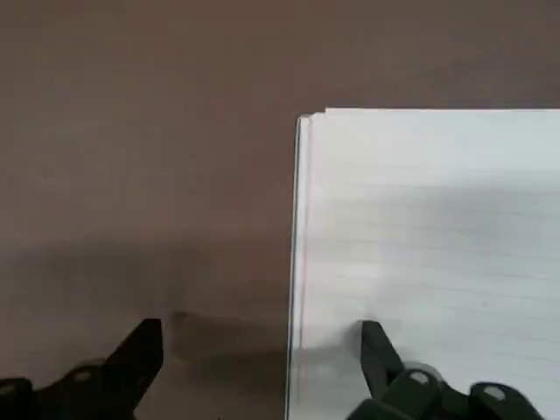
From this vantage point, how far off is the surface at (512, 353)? 0.14 metres
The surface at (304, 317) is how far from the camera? 0.15 metres
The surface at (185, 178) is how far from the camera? 0.15 metres
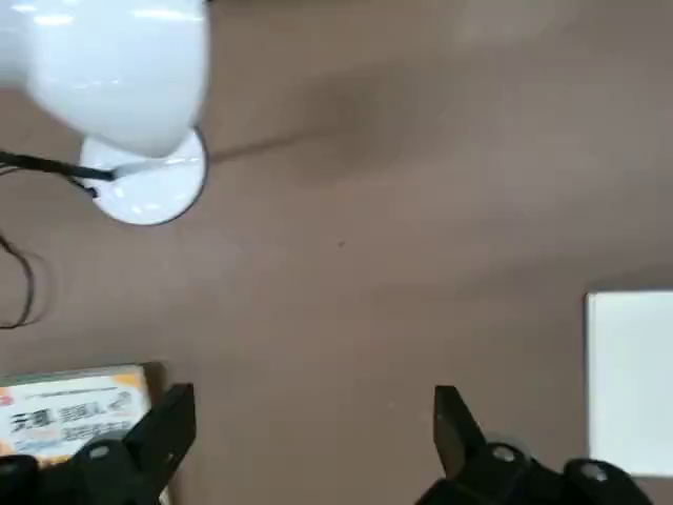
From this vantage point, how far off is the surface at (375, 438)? 0.48 metres
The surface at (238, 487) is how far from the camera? 0.48 metres
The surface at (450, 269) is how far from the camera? 0.46 metres
